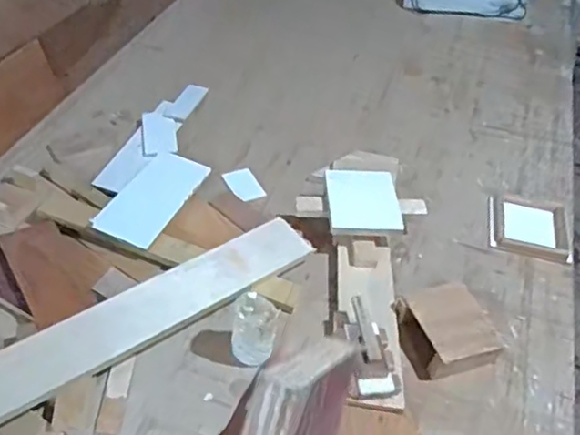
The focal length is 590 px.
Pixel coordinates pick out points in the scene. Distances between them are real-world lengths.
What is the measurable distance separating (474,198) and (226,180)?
0.50 meters

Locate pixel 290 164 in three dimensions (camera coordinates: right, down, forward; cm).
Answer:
(0.1, -11.3, 126.8)

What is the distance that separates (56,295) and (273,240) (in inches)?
14.99

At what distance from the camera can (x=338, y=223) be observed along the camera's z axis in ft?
3.46

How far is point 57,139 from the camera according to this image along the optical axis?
1247mm

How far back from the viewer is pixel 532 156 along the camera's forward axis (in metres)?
1.39

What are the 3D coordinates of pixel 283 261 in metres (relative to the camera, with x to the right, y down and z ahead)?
(-0.012, 0.077, 1.033)

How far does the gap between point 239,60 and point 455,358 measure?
0.96 meters

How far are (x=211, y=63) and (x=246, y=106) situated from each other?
0.623 feet

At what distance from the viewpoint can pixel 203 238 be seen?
111.5 cm

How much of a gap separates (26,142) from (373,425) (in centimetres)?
92.2

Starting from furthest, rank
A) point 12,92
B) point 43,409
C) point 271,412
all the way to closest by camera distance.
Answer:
1. point 12,92
2. point 43,409
3. point 271,412

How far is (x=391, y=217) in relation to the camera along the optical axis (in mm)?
1072

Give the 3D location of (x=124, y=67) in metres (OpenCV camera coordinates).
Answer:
(-0.412, -0.372, 1.450)

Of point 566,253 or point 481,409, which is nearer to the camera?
point 481,409

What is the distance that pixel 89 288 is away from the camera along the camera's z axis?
981 mm

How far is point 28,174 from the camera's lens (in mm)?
1145

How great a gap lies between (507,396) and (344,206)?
1.326 feet

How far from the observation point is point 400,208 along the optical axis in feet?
3.59

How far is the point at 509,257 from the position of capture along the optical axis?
1.14 meters

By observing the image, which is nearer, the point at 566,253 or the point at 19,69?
the point at 566,253

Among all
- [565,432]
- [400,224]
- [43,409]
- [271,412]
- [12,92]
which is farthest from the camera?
[12,92]

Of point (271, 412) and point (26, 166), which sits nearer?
point (271, 412)
